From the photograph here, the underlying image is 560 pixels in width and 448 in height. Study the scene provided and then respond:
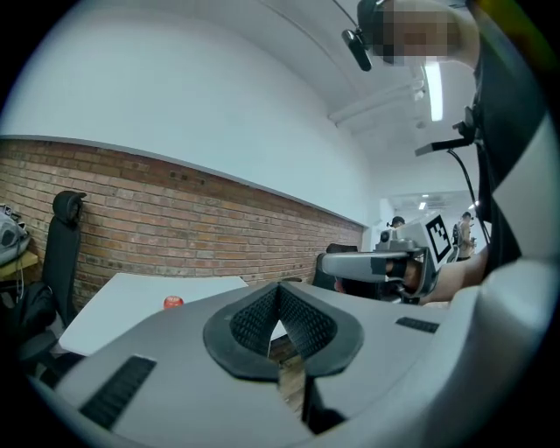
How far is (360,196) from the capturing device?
2057mm

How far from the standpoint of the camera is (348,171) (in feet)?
5.775

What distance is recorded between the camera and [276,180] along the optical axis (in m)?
0.948

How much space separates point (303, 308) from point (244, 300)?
40 millimetres

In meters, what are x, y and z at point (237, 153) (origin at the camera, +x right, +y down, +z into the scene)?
(-0.263, -0.431, 0.751)

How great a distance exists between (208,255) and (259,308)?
84.3cm

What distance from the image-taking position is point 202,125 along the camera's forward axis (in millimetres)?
597

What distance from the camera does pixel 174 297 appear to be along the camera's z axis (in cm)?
37.5

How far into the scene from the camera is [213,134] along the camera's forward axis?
0.644 meters

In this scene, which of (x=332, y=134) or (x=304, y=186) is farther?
(x=332, y=134)

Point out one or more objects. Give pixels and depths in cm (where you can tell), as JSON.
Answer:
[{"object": "apple", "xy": [173, 302], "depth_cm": 35.2}, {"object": "table", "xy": [123, 302]}]

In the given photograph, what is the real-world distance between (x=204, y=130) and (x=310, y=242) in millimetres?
1346

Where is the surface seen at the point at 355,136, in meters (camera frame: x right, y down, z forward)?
(1.405, -1.600, 1.991)

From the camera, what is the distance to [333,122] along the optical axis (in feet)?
5.030

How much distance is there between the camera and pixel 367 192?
2386 millimetres

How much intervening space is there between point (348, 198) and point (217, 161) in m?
1.707

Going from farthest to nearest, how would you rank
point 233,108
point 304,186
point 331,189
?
point 331,189
point 304,186
point 233,108

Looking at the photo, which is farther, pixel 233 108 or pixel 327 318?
pixel 233 108
